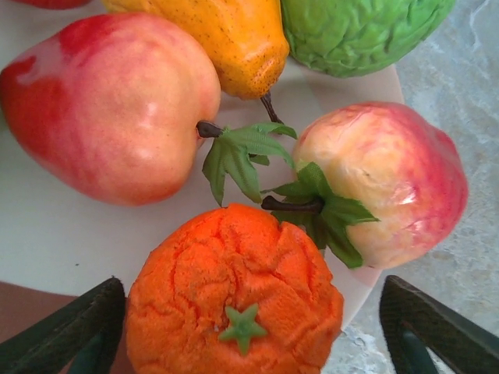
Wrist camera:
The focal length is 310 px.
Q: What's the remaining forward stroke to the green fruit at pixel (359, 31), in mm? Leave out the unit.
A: 46
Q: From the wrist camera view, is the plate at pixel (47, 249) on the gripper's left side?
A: yes
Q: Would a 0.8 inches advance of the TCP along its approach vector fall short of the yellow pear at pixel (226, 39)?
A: yes
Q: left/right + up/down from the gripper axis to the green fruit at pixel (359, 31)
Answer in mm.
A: right: 36 and up: 73
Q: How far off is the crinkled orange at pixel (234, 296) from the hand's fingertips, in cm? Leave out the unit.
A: 2.7
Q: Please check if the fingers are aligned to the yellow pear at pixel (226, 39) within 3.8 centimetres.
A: no
